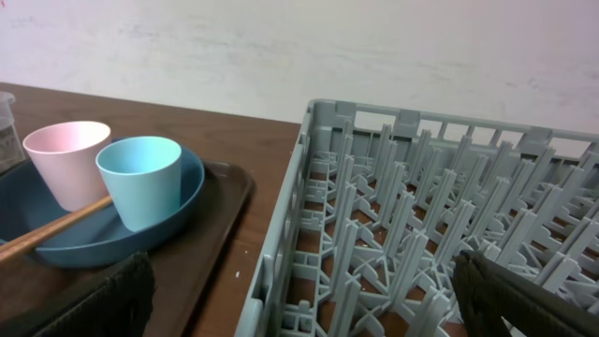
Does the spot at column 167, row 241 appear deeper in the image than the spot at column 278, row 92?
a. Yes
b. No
b.
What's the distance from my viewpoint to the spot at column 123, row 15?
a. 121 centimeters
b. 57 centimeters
b.
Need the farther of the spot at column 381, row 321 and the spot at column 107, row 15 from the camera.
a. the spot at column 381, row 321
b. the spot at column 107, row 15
b.
